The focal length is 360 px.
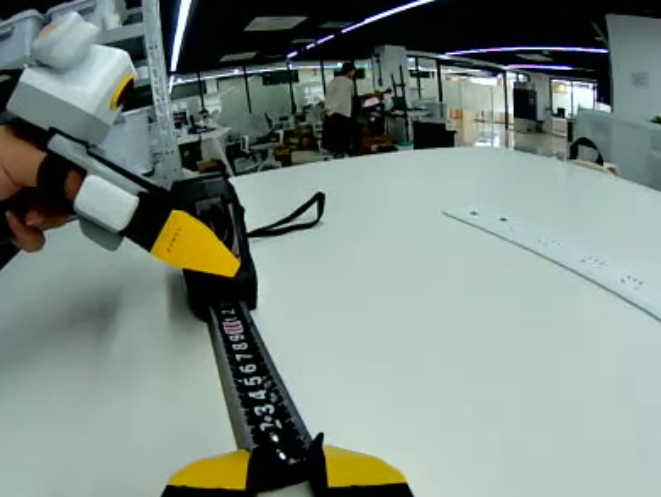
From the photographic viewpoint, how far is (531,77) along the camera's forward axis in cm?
528.8

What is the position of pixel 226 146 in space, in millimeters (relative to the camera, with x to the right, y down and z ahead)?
(-1367, -1389, 4555)

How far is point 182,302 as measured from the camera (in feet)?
0.784

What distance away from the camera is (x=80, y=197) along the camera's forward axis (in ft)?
0.510

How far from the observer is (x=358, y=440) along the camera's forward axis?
0.126 m

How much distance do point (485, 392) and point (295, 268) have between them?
0.569ft

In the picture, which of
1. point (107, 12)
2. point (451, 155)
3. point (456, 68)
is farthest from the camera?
point (456, 68)

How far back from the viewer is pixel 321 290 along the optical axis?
24.1 centimetres

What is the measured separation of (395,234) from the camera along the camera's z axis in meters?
0.330

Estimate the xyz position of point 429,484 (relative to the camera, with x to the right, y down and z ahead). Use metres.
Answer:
(0.038, 0.082, 0.104)

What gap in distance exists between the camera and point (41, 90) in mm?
143

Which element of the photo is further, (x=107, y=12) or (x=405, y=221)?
(x=107, y=12)

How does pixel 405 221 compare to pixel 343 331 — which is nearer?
pixel 343 331

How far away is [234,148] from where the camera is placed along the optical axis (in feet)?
14.905

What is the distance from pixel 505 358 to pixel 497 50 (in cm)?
688.0

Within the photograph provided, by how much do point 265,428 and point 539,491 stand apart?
4.20 inches

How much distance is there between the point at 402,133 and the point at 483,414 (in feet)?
15.798

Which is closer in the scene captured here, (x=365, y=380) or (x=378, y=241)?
(x=365, y=380)

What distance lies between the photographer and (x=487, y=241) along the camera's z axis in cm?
30.2

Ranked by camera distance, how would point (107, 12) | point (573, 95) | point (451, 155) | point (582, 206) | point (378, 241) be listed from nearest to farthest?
point (378, 241)
point (582, 206)
point (451, 155)
point (107, 12)
point (573, 95)

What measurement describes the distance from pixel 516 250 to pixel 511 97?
6557 mm

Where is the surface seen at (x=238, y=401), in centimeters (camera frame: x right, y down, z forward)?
(-3.6, 6.0, 13.0)

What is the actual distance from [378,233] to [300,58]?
6.170 m
